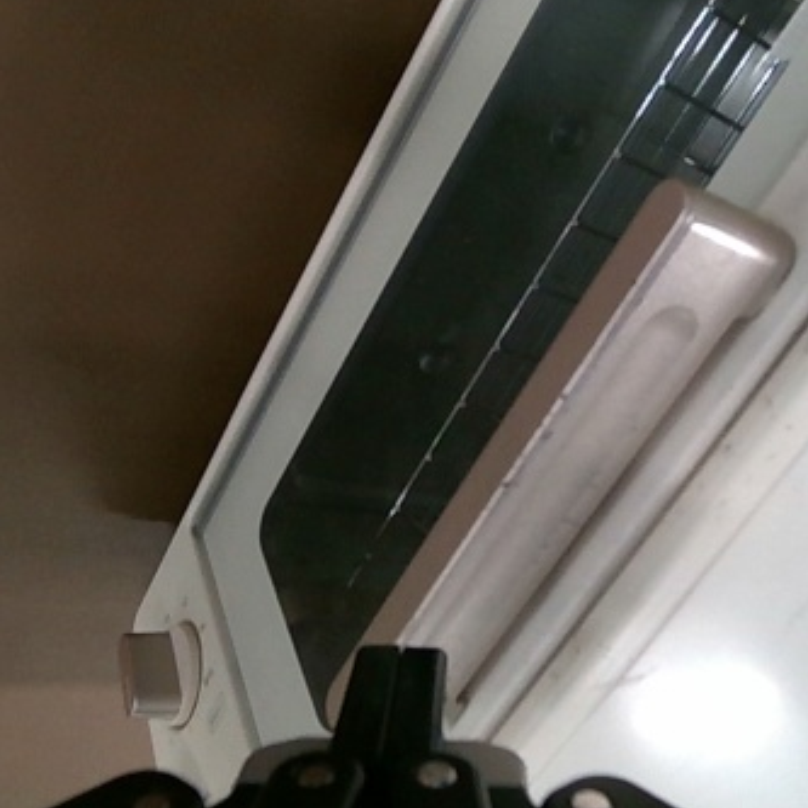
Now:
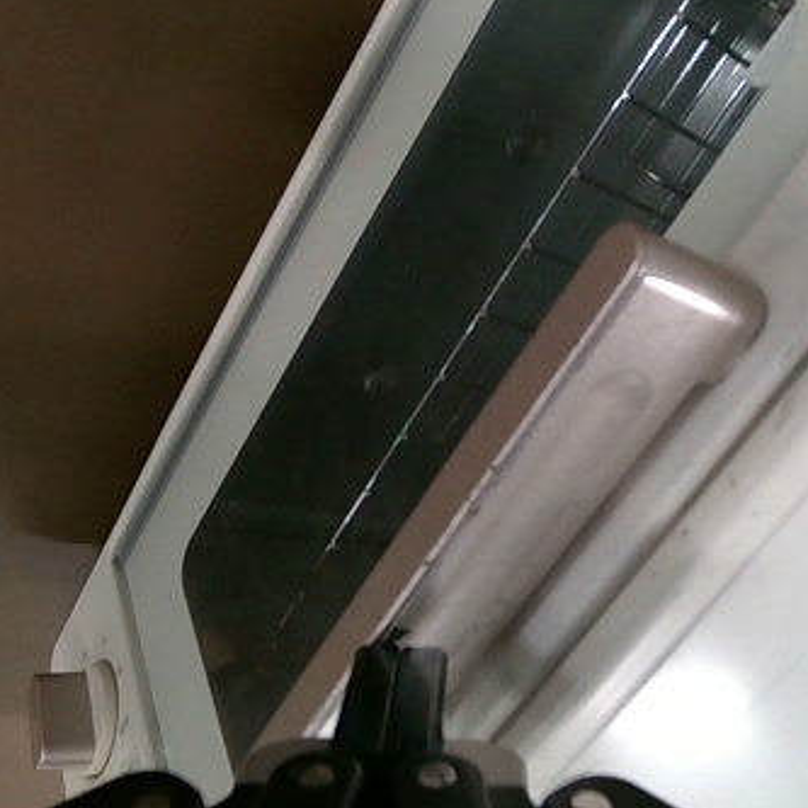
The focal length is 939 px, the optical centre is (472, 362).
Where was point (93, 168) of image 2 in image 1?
[173, 165]
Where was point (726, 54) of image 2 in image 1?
[754, 43]
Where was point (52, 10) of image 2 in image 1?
[140, 21]
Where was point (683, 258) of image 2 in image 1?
[723, 207]
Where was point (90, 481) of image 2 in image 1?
[166, 460]
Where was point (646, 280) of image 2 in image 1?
[693, 226]
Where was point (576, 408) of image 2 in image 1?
[632, 337]
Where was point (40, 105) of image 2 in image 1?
[127, 108]
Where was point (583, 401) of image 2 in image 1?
[638, 330]
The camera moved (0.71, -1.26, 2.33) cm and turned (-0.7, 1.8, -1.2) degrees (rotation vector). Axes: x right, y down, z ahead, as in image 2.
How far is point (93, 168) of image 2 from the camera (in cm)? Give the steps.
Match in image 1: (173, 165)
Lens distortion: small
Without the rotation = (173, 165) rotated by (0.7, -1.8, 1.2) degrees = (144, 144)
Shift in x = 144 - 93 = 51 px
Pixels from centre = 144 - 472 = -328 px
Depth = (focal length × move right - pixels from centre × move ahead) / shift = (939 × 0.71 - (-328) × 2.33) / 51 = (666.69 - (-764.24)) / 51 = 1430.93 / 51 = 28.1 cm
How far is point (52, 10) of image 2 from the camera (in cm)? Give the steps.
Match in image 1: (140, 21)
Lens distortion: small
Without the rotation = (140, 21) rotated by (0.7, -1.8, 1.2) degrees = (112, -3)
Shift in x = 112 - 52 = 60 px
Pixels from centre = 112 - 472 = -360 px
Depth = (focal length × move right - pixels from centre × move ahead) / shift = (939 × 0.71 - (-360) × 2.33) / 60 = (666.69 - (-838.8)) / 60 = 1505.49 / 60 = 25.1 cm
